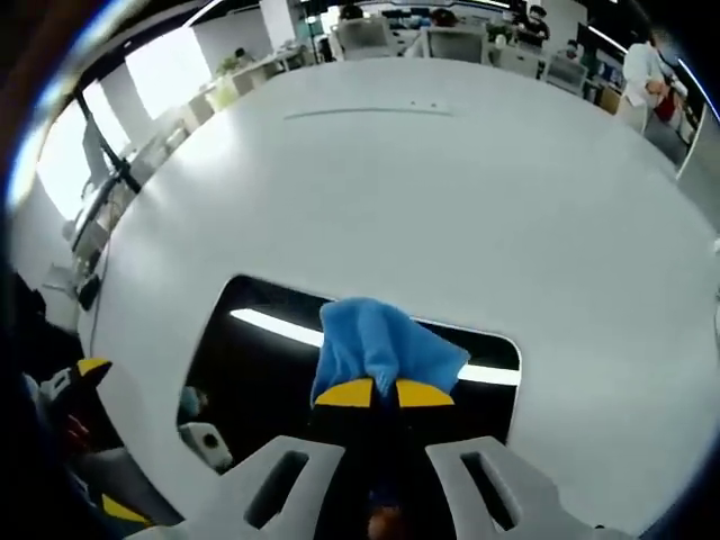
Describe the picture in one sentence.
A gripper with yellow tips holds a blue cloth over a shiny black panel on a white table, with people and chairs in an office behind.

I'm checking: the spot at 423,115 further than 10cm from the camera? Reply YES or NO.
YES.

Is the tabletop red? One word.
No

Could you estimate how far the spot at 209,224 is from the camera? (in centimeters)
22.7cm.

Depth comparison between the spot at 489,190 and the cloth at 377,338: which is farther?
The spot at 489,190.

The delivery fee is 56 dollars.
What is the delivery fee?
56 dollars

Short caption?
Gripper holding a blue cloth

